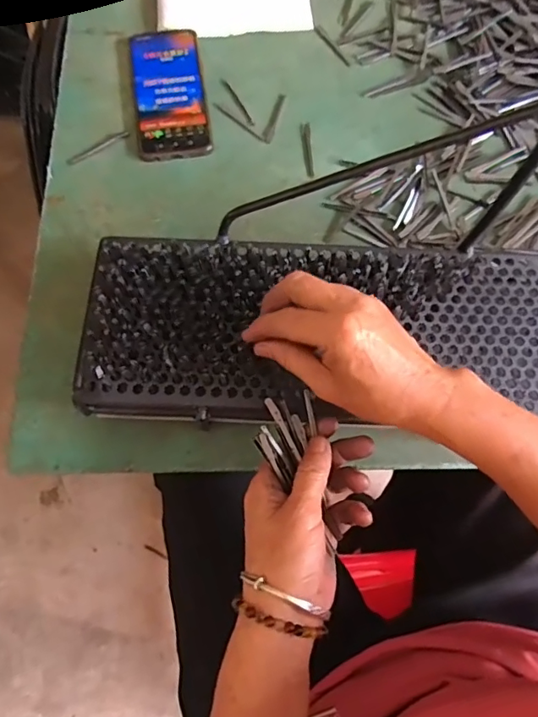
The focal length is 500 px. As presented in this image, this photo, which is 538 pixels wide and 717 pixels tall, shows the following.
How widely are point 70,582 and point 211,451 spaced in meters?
0.718

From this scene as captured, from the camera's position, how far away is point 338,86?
55.3 centimetres

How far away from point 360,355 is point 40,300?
318 millimetres

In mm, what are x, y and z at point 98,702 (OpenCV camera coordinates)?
(-311, 627, 915)

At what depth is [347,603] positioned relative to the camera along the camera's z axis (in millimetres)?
480

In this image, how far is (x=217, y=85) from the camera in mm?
551

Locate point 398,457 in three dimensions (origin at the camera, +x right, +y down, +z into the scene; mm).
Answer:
(112, 86, 436)

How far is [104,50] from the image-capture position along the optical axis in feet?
1.843

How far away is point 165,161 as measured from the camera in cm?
51.9

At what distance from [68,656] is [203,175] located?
0.904 meters

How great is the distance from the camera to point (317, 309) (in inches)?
12.26

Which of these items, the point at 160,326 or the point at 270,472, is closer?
the point at 270,472

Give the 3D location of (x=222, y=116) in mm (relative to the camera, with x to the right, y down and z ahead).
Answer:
(-49, -257, 533)

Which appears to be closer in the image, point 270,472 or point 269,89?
point 270,472

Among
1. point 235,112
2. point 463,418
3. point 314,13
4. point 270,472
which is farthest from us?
point 314,13

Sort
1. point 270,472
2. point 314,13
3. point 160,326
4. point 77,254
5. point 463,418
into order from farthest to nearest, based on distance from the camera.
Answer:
point 314,13, point 77,254, point 160,326, point 270,472, point 463,418

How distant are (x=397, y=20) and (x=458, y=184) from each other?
0.748ft

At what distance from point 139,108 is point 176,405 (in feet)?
1.131

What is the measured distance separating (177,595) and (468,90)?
24.20 inches

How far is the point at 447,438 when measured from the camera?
0.301m

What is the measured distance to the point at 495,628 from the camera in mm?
367

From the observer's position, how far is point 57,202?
498 millimetres

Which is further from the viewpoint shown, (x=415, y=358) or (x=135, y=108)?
(x=135, y=108)
